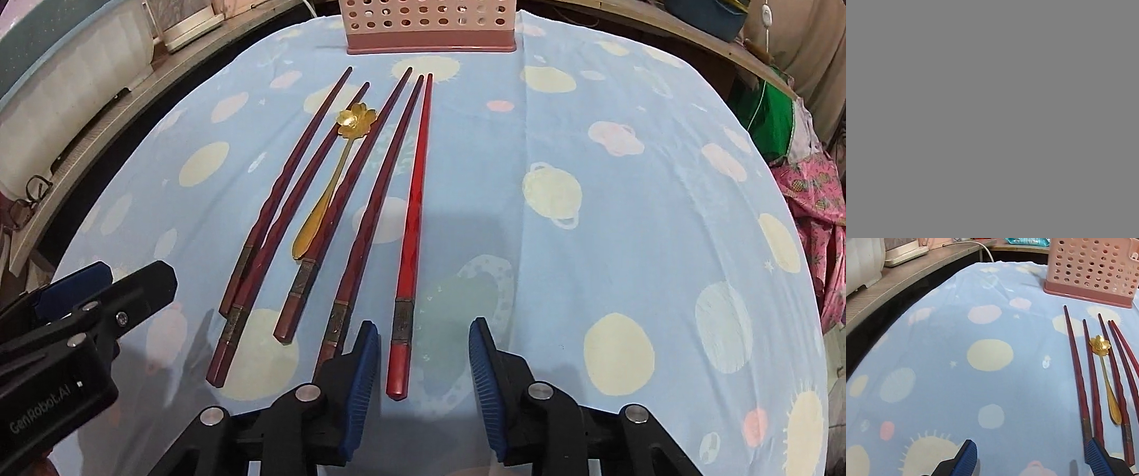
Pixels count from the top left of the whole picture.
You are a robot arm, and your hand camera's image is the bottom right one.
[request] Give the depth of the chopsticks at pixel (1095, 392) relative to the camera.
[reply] 171 mm from the camera.
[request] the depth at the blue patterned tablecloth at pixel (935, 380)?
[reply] 204 mm, roughly.
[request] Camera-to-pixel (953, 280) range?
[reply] Somewhere near 410 mm.
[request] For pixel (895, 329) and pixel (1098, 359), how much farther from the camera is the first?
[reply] 87 mm, approximately.
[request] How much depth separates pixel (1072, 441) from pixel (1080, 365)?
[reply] It's 60 mm deeper.
